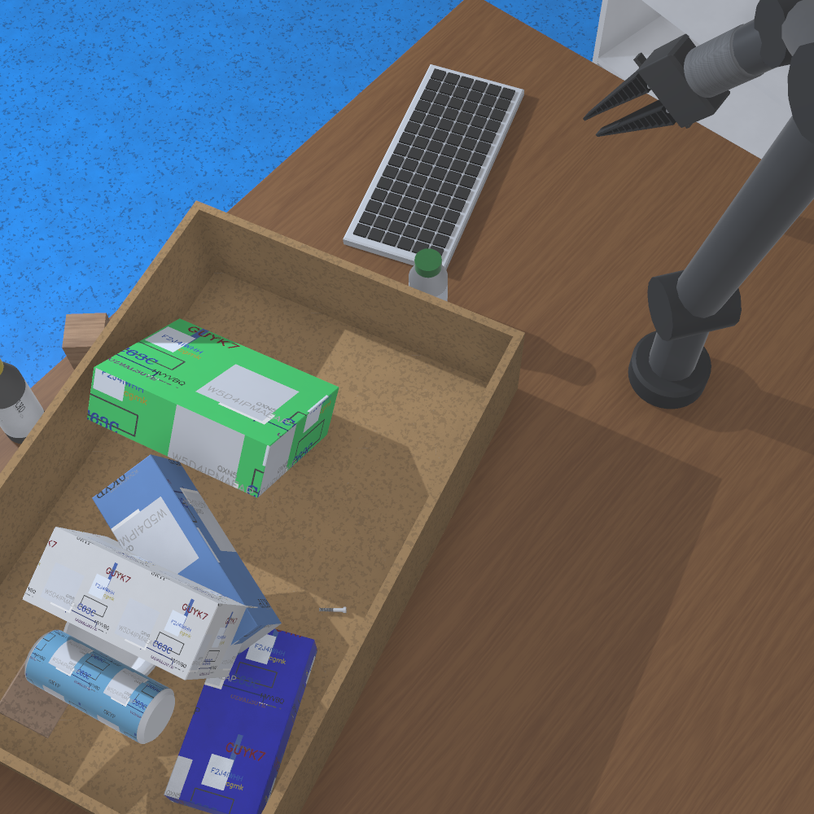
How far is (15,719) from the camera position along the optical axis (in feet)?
3.562

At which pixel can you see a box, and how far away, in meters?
(242, 728), 1.106 meters

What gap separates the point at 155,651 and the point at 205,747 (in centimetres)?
14.7

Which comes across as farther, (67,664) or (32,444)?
(32,444)

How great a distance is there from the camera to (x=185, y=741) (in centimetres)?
110.2

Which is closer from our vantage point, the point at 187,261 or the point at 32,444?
the point at 32,444

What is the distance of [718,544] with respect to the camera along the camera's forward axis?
4.027ft

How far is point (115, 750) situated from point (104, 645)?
0.107 m

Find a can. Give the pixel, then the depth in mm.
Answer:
[100,686], 1032 mm

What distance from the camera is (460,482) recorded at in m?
1.209

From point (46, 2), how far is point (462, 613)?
2318mm

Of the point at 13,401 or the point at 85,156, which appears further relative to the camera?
the point at 85,156

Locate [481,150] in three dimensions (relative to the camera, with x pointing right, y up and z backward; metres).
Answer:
(0.093, 0.321, -1.461)

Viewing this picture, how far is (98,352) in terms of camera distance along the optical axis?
1217mm

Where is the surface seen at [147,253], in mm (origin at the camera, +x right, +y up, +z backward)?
(-567, 336, -2553)

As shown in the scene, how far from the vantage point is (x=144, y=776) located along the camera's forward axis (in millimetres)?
1125

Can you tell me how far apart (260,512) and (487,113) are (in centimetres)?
60.1

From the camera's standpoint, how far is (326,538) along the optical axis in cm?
123.6

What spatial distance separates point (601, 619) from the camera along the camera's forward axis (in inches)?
46.92
